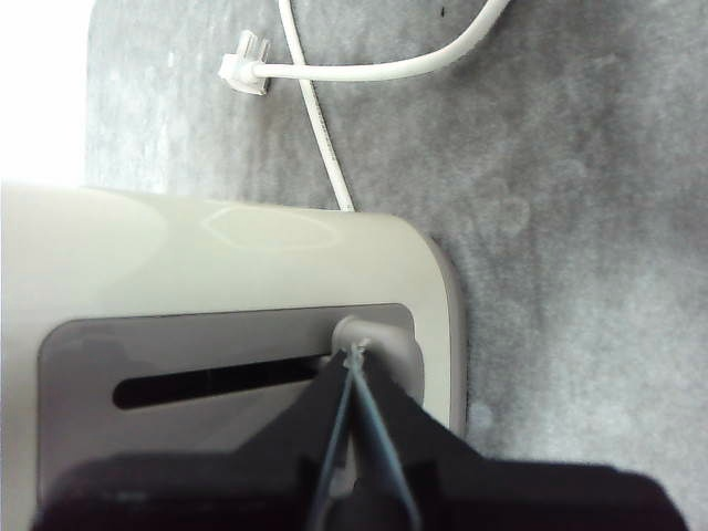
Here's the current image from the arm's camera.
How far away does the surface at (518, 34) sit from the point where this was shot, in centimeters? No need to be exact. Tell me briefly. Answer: Looking through the camera, the surface at (518, 34) is about 19 centimeters away.
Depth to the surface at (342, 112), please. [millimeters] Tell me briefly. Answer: The distance from the camera to the surface at (342, 112) is 277 millimeters.
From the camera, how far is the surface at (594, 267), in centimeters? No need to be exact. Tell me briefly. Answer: Relative to the camera, the surface at (594, 267) sits at a depth of 17 centimeters.
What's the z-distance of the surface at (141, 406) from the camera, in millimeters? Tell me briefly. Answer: The estimated depth of the surface at (141, 406) from the camera is 115 millimeters.
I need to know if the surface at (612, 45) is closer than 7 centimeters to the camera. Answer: No
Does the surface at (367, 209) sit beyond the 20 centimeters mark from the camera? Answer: Yes
